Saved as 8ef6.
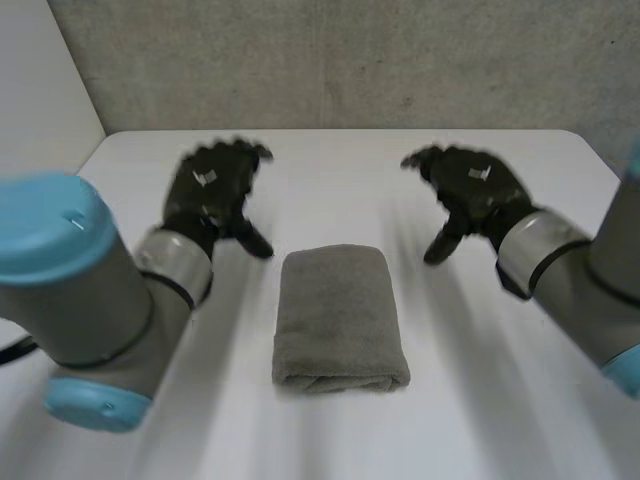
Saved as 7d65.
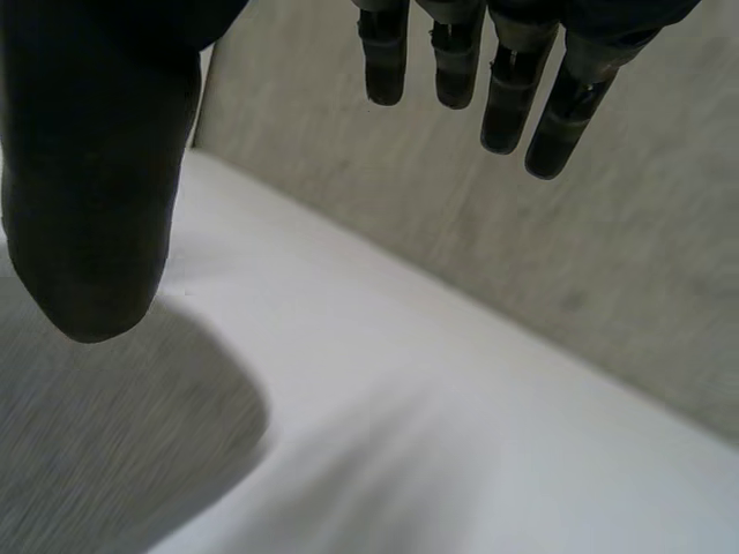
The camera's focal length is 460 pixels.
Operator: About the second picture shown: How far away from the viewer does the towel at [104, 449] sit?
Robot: 29.8 cm.
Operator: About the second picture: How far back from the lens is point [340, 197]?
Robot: 83.2 cm.
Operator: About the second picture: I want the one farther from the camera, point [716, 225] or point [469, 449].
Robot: Point [716, 225].
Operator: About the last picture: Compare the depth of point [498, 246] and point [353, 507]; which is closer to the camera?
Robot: Point [353, 507].
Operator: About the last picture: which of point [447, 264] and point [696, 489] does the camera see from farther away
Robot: Point [447, 264].
